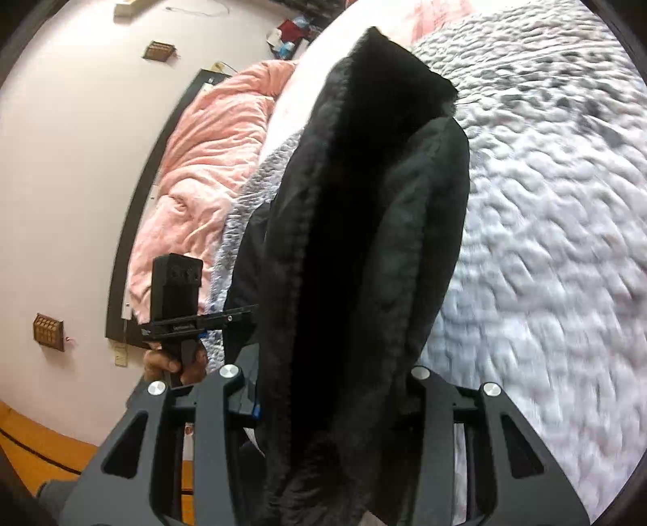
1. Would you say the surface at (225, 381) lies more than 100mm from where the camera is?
no
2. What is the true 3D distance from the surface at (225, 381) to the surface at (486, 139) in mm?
265
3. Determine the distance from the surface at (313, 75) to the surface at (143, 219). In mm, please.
1177
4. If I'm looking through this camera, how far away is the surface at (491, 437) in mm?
44
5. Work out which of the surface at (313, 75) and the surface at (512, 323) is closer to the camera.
surface at (512, 323)
